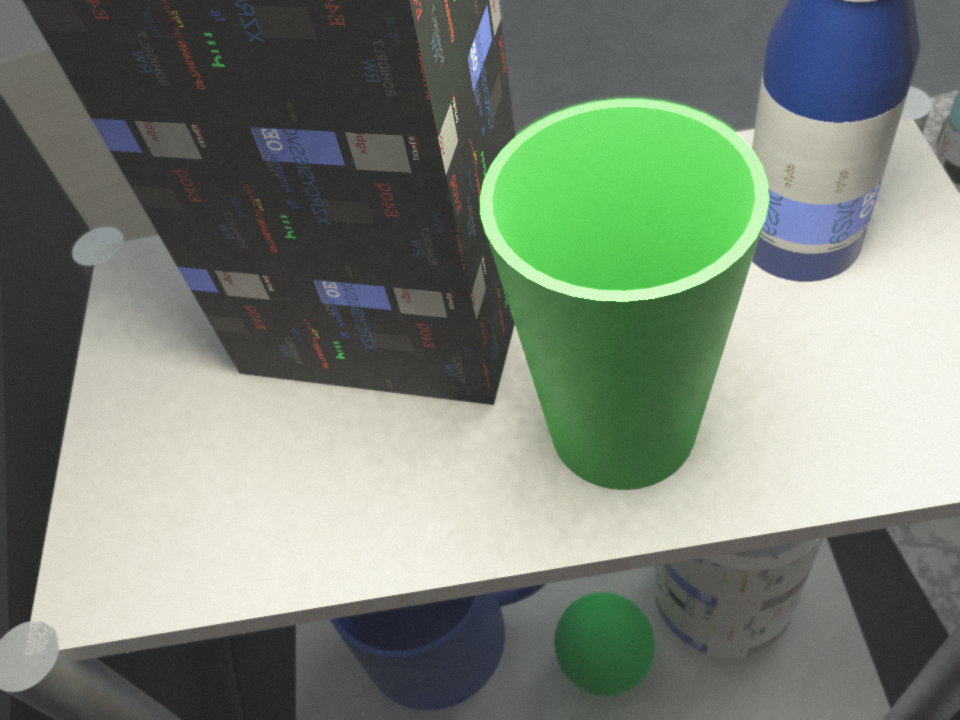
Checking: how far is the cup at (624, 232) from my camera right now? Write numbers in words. twenty-seven centimetres
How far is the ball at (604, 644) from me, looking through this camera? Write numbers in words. fifty centimetres
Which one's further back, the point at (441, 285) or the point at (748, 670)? the point at (748, 670)
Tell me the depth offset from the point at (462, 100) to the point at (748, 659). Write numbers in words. thirty centimetres
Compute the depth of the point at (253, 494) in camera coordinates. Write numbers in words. thirty-one centimetres
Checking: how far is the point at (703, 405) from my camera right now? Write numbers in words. twenty-seven centimetres
